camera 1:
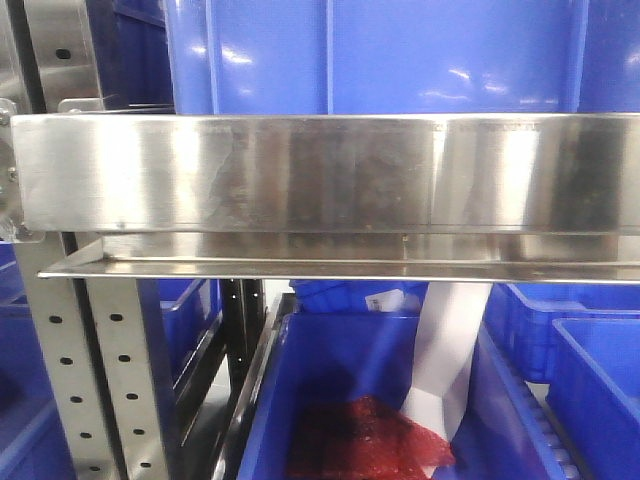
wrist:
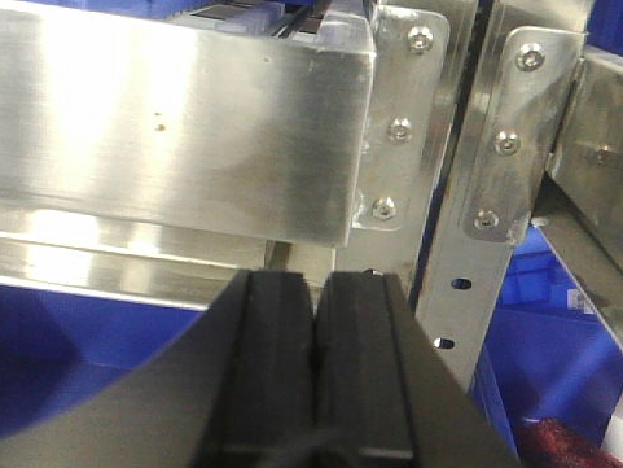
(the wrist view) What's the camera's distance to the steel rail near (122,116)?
About 20.2 centimetres

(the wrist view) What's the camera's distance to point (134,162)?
About 20.9 centimetres

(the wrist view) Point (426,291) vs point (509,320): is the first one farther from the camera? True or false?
False

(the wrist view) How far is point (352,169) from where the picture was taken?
About 21.5 centimetres

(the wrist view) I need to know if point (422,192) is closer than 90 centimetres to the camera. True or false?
True

